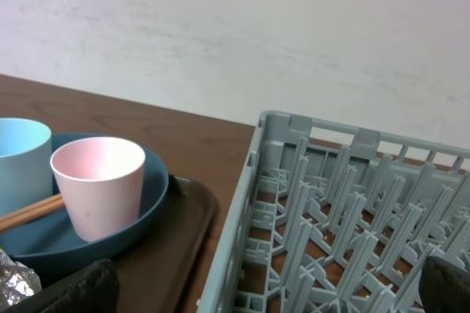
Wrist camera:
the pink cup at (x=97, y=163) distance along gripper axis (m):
0.205
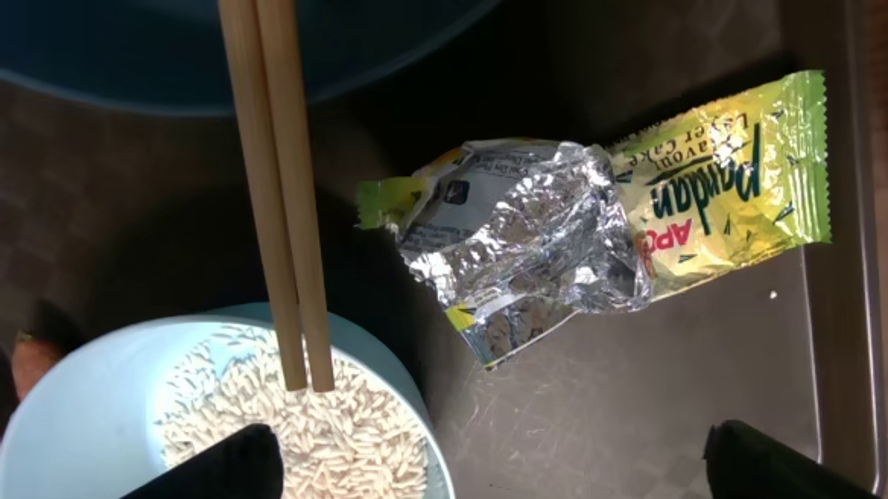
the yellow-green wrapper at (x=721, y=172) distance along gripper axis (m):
0.082
